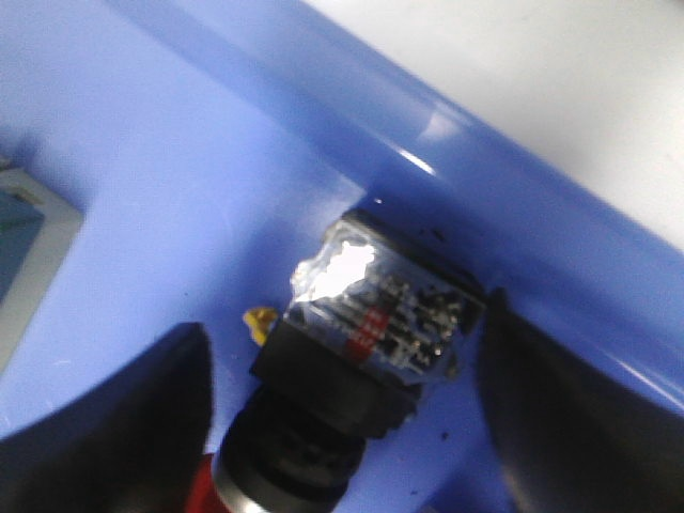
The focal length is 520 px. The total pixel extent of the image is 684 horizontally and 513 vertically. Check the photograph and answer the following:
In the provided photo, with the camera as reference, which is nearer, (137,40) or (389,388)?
(389,388)

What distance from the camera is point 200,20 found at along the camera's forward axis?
124 millimetres

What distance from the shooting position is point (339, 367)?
105 mm

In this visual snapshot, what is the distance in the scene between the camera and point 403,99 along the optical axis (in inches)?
4.07

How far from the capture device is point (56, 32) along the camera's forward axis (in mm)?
145

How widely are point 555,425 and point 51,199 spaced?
13.0cm

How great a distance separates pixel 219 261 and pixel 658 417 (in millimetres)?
106

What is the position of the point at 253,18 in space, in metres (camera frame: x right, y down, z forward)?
(-0.019, -0.045, 0.111)

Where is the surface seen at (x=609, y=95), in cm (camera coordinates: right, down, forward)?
(6.4, -3.3, 12.6)

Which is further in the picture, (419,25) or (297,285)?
(419,25)

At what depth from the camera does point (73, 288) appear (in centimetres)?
15.3

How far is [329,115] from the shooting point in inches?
4.75

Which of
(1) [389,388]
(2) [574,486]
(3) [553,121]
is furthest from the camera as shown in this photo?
(3) [553,121]

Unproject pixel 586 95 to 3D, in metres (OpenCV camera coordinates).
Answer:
(0.058, -0.033, 0.127)

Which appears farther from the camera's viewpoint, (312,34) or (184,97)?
(184,97)

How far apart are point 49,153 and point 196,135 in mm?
42

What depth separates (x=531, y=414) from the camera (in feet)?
0.305

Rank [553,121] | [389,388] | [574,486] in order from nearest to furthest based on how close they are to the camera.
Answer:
[574,486] → [389,388] → [553,121]

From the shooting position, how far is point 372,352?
10.4 centimetres

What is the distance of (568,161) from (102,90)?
123 mm

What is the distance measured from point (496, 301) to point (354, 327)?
3.4 centimetres

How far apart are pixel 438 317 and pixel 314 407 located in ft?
0.103

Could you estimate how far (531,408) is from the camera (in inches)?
3.67
